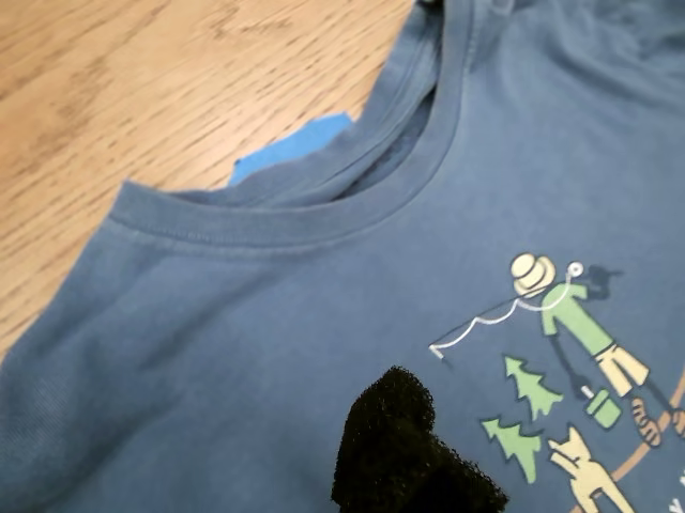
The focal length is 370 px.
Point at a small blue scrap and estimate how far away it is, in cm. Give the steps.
Location: (289, 149)
Opposite edges: (230, 176), (349, 117)
Apparent span = sqrt((349 - 230)^2 + (176 - 117)^2) = 133 px
True span: about 6.4 cm
Depth = focal length * true span / apparent span = 370 * 6.4 / 133 = 17.8 cm
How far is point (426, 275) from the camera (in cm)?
16.7
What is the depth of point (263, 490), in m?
0.136
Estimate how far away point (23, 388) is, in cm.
12.6
